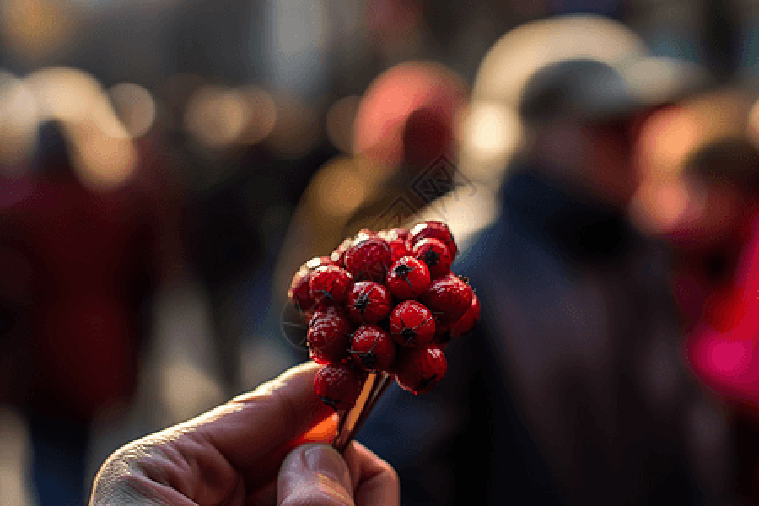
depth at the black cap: 0.889 metres
